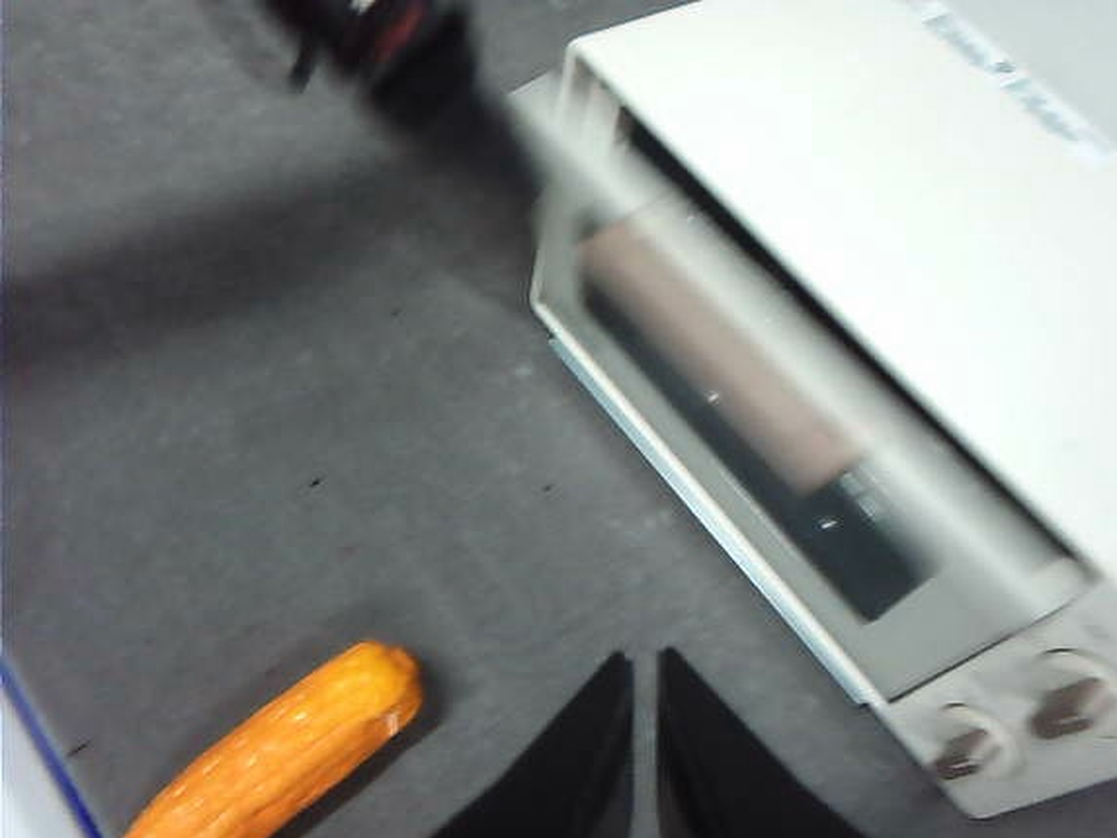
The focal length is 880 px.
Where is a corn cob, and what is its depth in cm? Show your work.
Position in the image: (264, 768)
Endpoints: (230, 733), (296, 817)
Size in the image = sqrt((296 - 230)^2 + (817 - 733)^2) = 107 px
Real size ≈ 4.3 cm
Distance = focal length * real size / size in the image = 880 * 4.3 / 107 = 35.4 cm
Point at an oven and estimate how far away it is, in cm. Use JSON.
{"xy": [879, 217], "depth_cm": 35.5}
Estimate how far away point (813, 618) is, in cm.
45.0
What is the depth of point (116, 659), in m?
0.40
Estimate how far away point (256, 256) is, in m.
0.52
